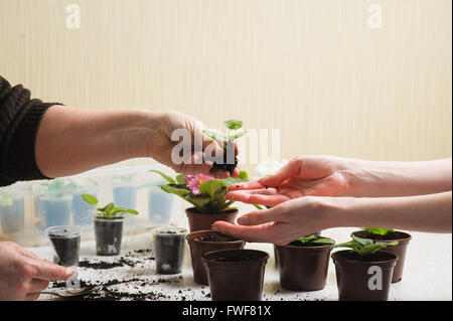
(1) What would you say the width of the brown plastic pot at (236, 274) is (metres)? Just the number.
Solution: 0.08
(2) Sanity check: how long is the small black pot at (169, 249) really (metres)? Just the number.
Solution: 0.08
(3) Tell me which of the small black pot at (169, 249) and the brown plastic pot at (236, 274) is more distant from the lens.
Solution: small black pot
